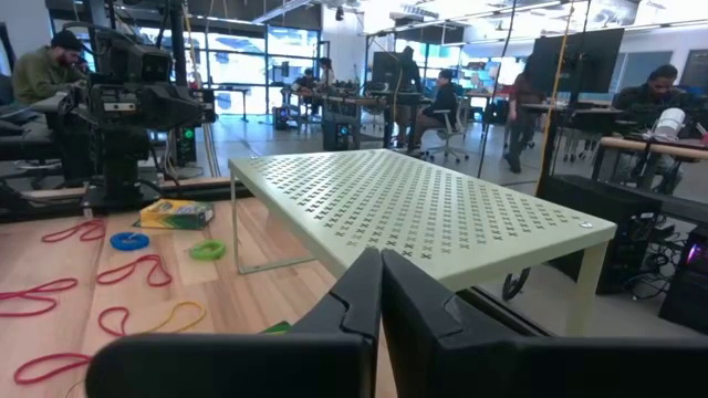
* **the spot at [320, 61] camera depth:** 4.5 meters
* **Distance (the spot at [563, 121], the spot at [603, 285]):** 1.0 meters
* **distant one of the spot at [151, 330], the spot at [691, 32]:** The spot at [691, 32]
* **depth at the spot at [603, 285]:** 2.1 meters
* **the spot at [175, 179] ↔ the spot at [691, 32] distance:** 5.1 meters
* **larger camera distance the spot at [137, 46] or the spot at [175, 179]:** The spot at [175, 179]
* **distance camera to the spot at [563, 121]:** 2.1 meters
